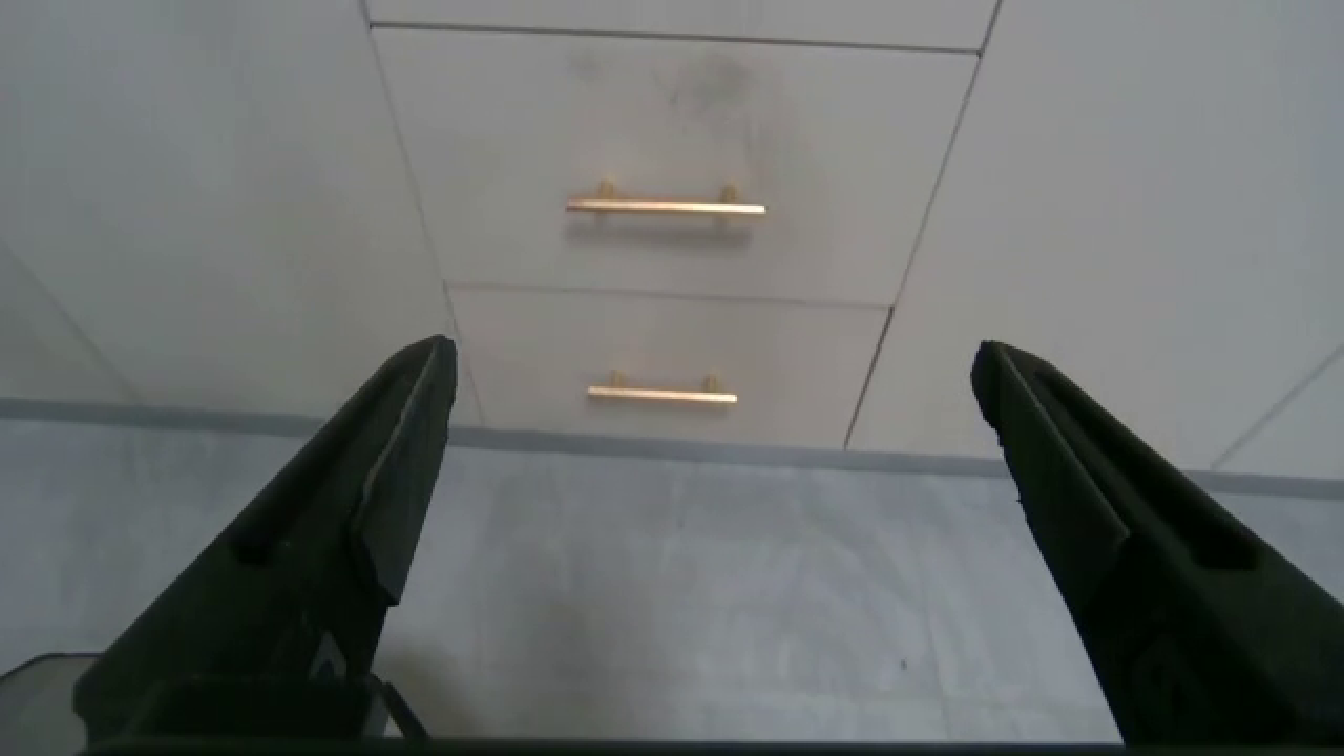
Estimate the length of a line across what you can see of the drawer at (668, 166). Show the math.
True span ≈ 39.3 cm
Opposite edges: (408, 154), (932, 180)
Apparent span = √((932 − 408)² + (180 − 154)²) = 525 px
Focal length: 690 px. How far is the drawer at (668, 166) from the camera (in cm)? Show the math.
Distance from the camera = focal length × true span ÷ apparent span = 690 × 39.3 ÷ 525 = 51.7 cm
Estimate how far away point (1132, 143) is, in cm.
48.2
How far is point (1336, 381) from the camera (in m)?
0.672
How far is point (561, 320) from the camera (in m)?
0.642
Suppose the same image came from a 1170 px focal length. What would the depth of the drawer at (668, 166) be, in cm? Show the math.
Distance from the camera = focal length × true span ÷ apparent span = 1170 × 39.3 ÷ 525 = 87.6 cm
